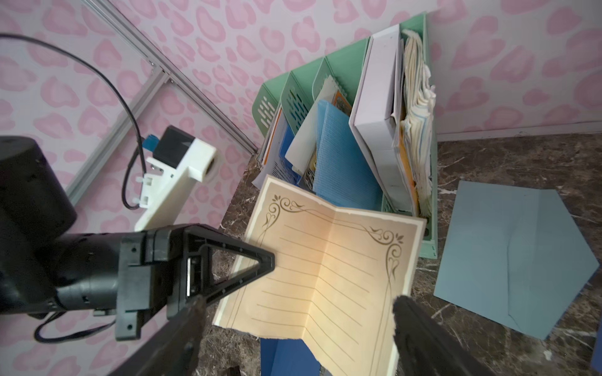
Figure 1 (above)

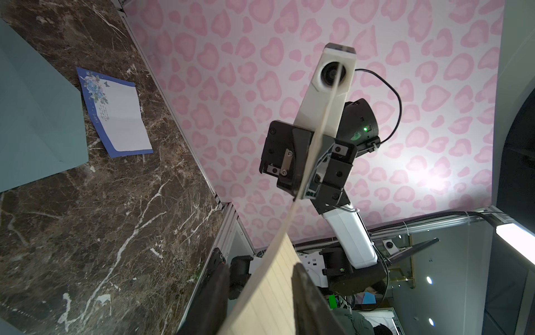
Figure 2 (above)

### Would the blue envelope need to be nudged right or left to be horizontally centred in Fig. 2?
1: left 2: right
2

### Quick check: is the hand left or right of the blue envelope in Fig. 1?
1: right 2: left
2

